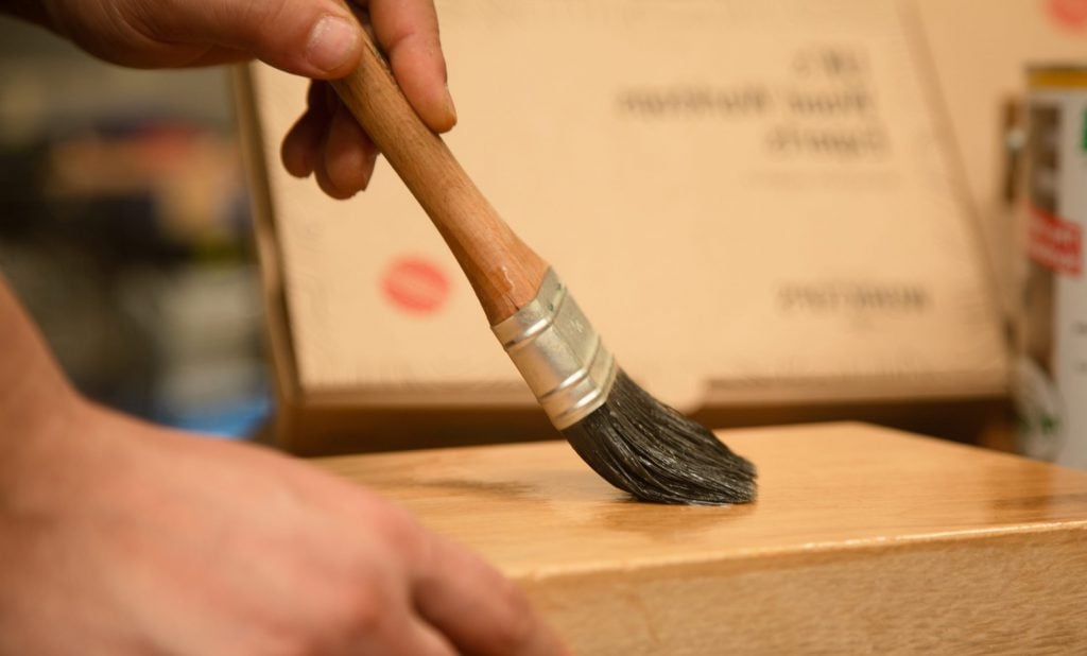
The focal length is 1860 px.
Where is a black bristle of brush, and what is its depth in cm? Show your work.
Position in the image: (660, 452)
Edges: (582, 419), (754, 494)
Span in the image = √((754 − 582)² + (494 − 419)²) = 188 px
True span ≈ 5.2 cm
Distance from the camera = focal length × true span / span in the image = 1860 × 5.2 / 188 = 51.4 cm
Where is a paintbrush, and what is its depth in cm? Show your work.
Position in the image: (546, 321)
Edges: (355, 7), (697, 503)
Span in the image = √((697 − 355)² + (503 − 7)²) = 602 px
True span ≈ 16.7 cm
Distance from the camera = focal length × true span / span in the image = 1860 × 16.7 / 602 = 51.6 cm
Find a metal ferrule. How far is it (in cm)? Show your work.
Position in the image: (558, 355)
Edges: (536, 292), (586, 416)
Span in the image = √((586 − 536)² + (416 − 292)²) = 134 px
True span ≈ 3.7 cm
Distance from the camera = focal length × true span / span in the image = 1860 × 3.7 / 134 = 51.4 cm
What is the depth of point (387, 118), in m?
0.528
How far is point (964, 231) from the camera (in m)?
0.760
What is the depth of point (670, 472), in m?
0.517
